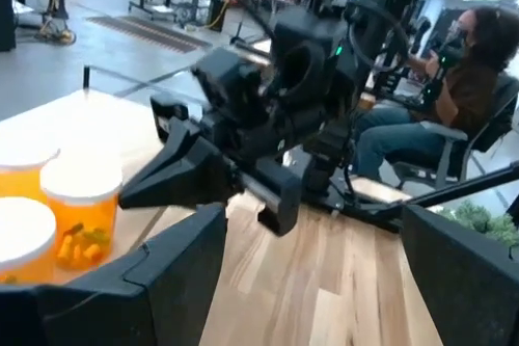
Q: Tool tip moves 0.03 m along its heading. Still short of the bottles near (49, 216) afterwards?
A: yep
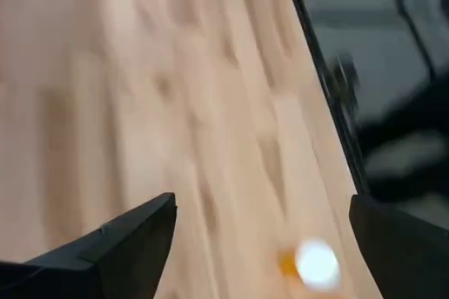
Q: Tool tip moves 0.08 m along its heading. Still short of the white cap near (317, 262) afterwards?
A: yep
